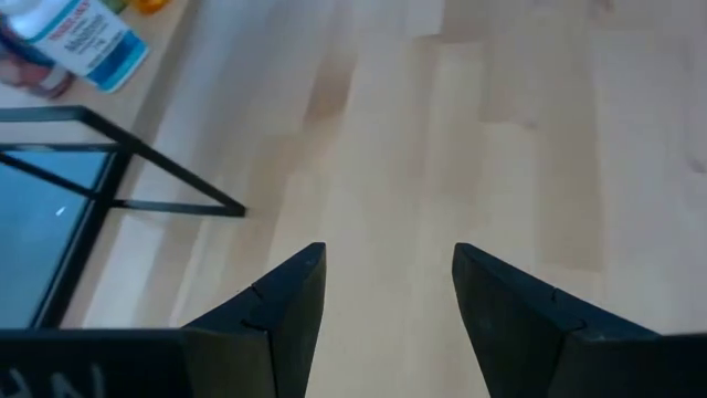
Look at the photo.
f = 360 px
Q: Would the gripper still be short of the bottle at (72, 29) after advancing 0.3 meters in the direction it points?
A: nope
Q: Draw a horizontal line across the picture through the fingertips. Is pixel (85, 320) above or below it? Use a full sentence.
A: In the picture, pixel (85, 320) is below the fingertips.
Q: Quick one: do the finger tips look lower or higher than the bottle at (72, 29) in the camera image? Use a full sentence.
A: The finger tips are lower in the camera image.
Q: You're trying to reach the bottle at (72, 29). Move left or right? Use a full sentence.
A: To reach the bottle at (72, 29), the hand has to go left.
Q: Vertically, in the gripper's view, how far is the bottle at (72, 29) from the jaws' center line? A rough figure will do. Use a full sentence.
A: The tool-frame vertical offset from the gripper line to the bottle at (72, 29) comes out to 0.08 meters up.
